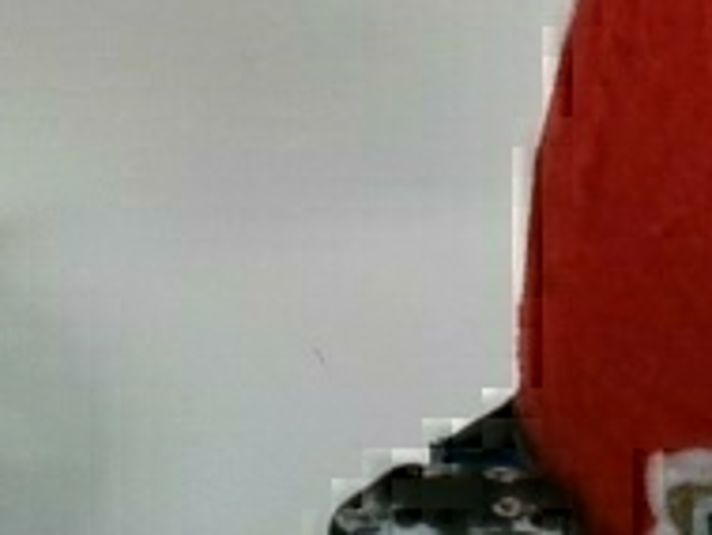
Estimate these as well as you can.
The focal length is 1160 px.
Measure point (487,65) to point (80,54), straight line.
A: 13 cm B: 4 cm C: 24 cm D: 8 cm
A
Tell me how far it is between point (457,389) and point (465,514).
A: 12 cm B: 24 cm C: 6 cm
B
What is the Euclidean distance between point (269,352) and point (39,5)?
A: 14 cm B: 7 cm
A
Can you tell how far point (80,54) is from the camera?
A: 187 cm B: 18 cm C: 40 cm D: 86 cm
C
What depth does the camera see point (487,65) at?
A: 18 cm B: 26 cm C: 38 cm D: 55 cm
C
